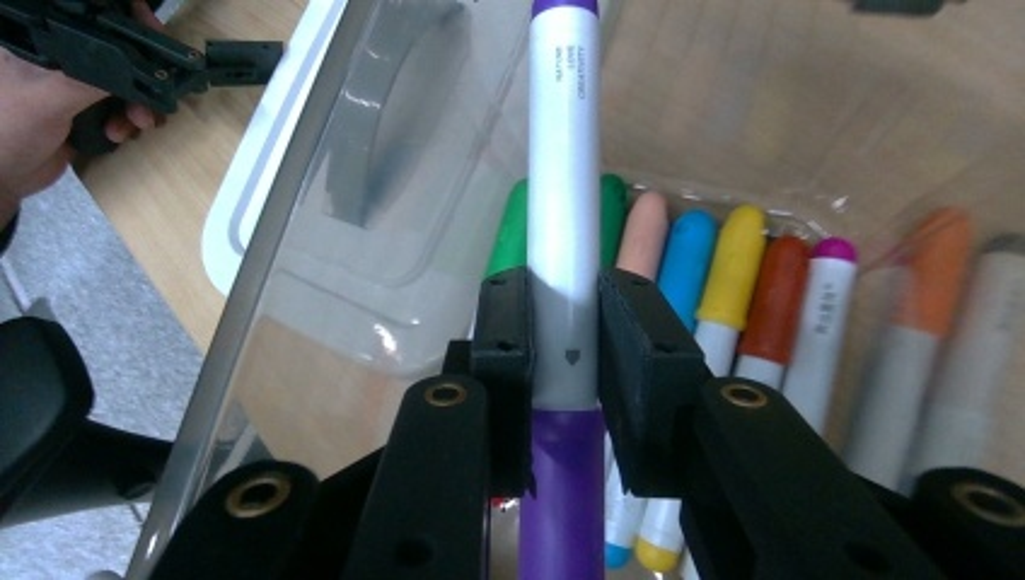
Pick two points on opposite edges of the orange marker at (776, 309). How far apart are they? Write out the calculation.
Actual size ≈ 1.6 cm
Endpoints: (753, 303), (799, 316)
Apparent size = sqrt((799 - 753)^2 + (316 - 303)^2) = 48 px
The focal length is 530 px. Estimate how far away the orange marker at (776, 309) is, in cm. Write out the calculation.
Distance = focal length * actual size / apparent size = 530 * 1.6 / 48 = 17.7 cm
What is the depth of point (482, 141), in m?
0.25
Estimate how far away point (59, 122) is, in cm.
28.2
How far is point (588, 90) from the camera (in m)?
0.10
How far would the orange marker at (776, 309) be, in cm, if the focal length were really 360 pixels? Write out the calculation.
Distance = focal length * actual size / apparent size = 360 * 1.6 / 48 = 12.0 cm
